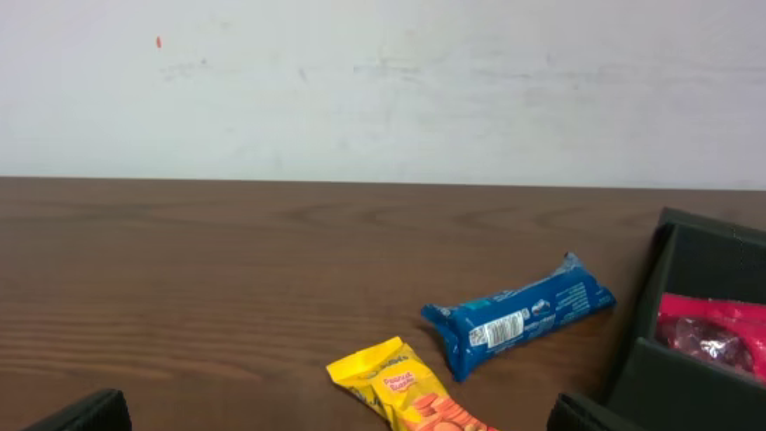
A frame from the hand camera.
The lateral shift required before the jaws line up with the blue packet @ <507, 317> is 12.2cm to the right.
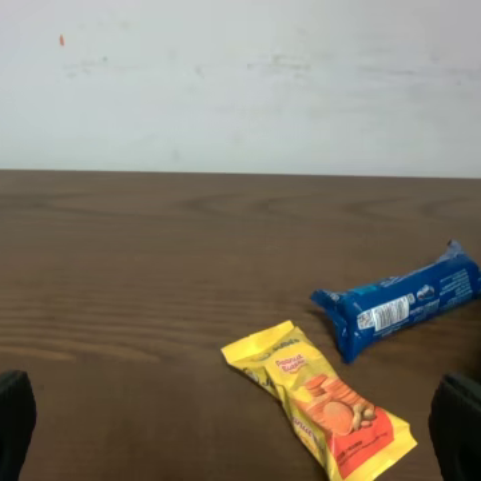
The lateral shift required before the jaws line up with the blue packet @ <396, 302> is 12.6cm to the right.
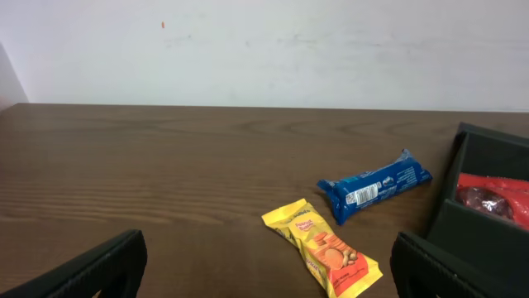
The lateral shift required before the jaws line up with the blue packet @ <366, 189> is 11.9cm to the right.
